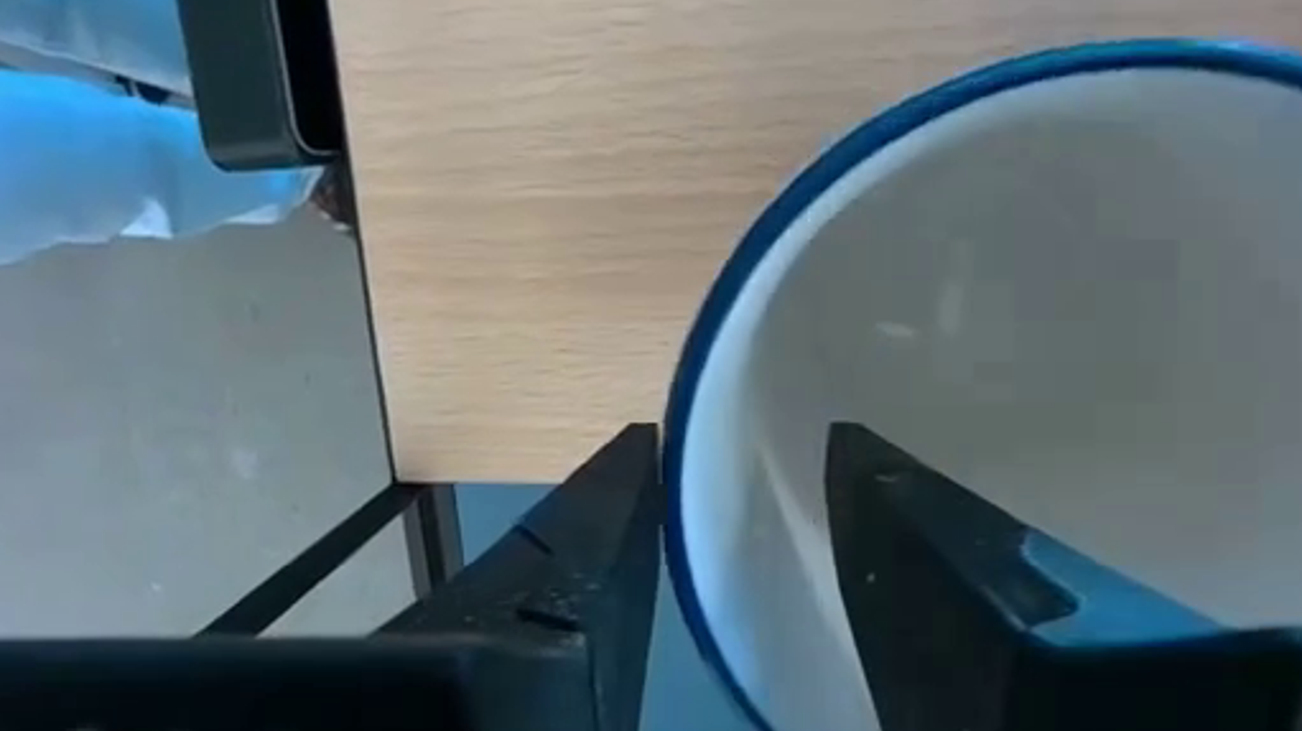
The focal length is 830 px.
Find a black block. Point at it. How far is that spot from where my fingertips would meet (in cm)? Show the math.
Where the fingertips would meet: at (765, 475), depth ≈ 10.9 cm
Black block: at (258, 26), depth ≈ 17.8 cm
Ahead = object depth - fingertip depth = 17.8 - 10.9 = 6.9 cm
Right of the fingertips ≈ -10.3 cm
Down from the fingertips ≈ -8.5 cm
Straight-line distance = √(ahead² + right² + down²) = √(6.9² + (-10.3)² + (-8.5)²) = 15.0 cm
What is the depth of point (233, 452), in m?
1.14
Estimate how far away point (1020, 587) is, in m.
0.07
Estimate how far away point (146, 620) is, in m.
1.25
